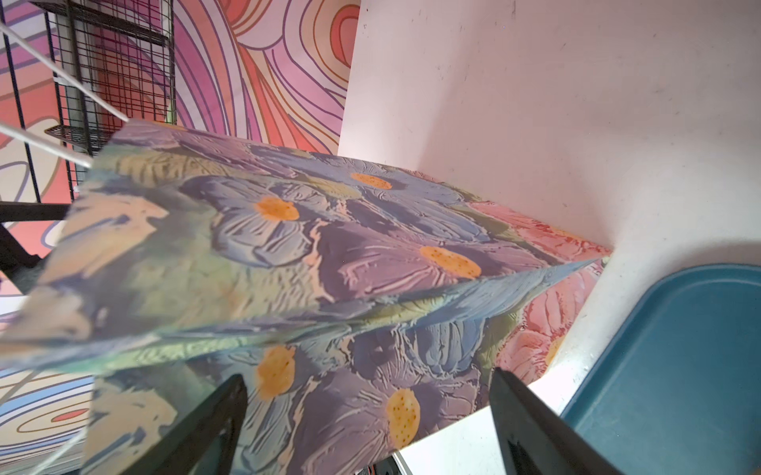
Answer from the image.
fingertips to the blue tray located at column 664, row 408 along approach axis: 3.9 centimeters
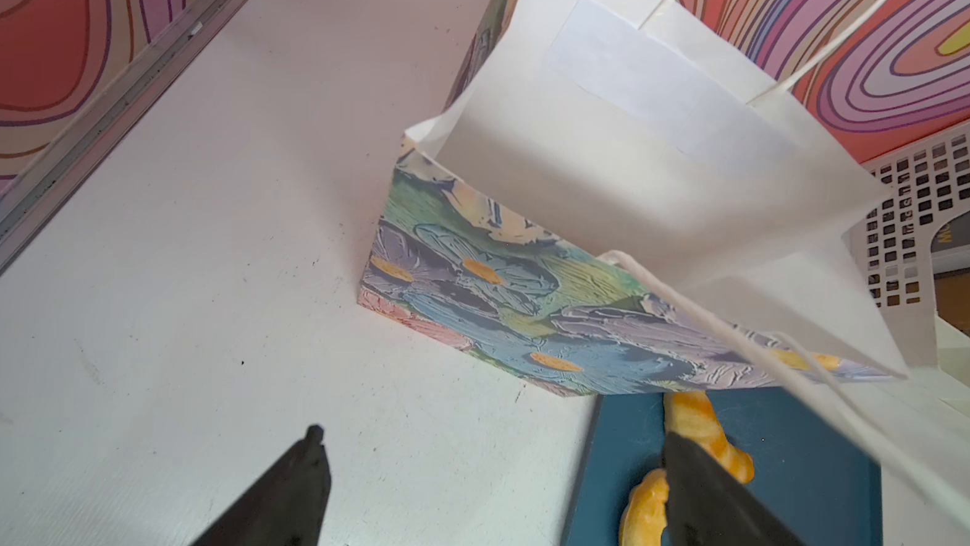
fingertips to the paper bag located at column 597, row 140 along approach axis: 17.0 centimeters
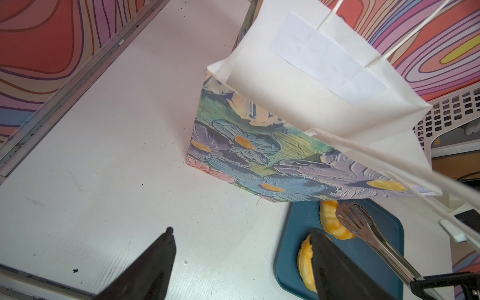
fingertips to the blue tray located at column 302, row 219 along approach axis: 21.3 centimeters
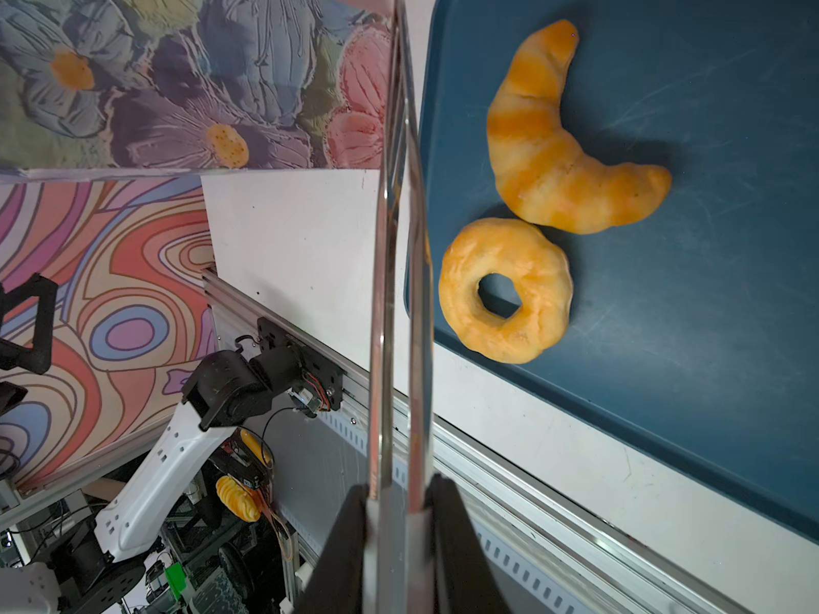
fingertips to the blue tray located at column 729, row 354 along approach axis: 10.8 centimeters
